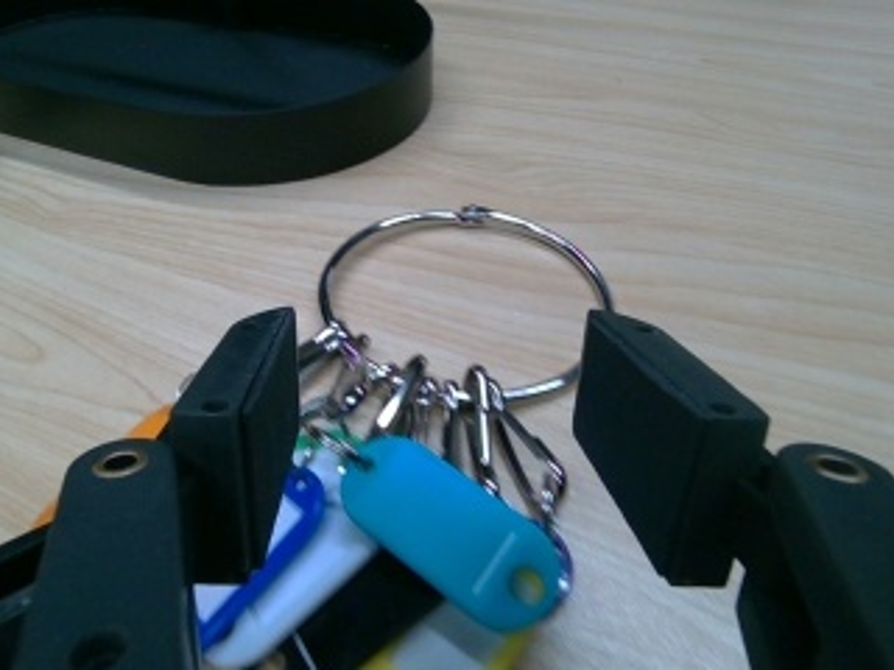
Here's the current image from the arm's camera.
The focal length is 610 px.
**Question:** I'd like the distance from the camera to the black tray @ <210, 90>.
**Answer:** It's 30.3 centimetres away.

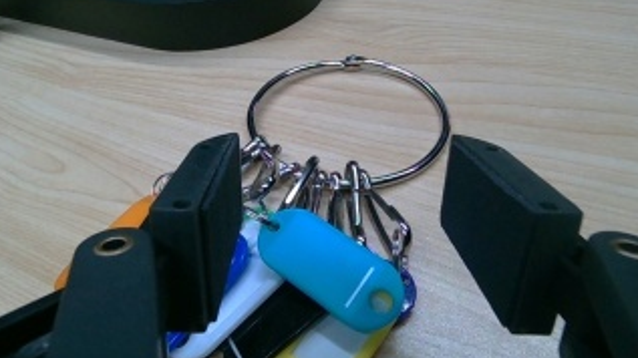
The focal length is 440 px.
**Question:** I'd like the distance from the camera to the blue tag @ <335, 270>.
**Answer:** It's 12.5 centimetres away.

